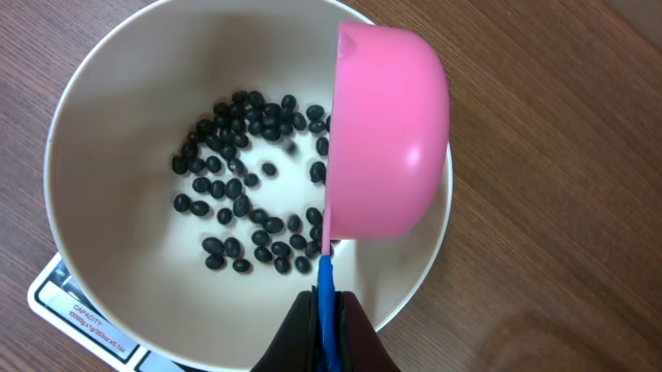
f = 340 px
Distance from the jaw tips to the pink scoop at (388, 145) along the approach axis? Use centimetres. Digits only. 0.9
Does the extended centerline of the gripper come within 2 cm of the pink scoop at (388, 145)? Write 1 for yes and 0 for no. 0
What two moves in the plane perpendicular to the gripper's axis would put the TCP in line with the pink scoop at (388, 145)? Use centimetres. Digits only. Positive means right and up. [1.5, 4.5]
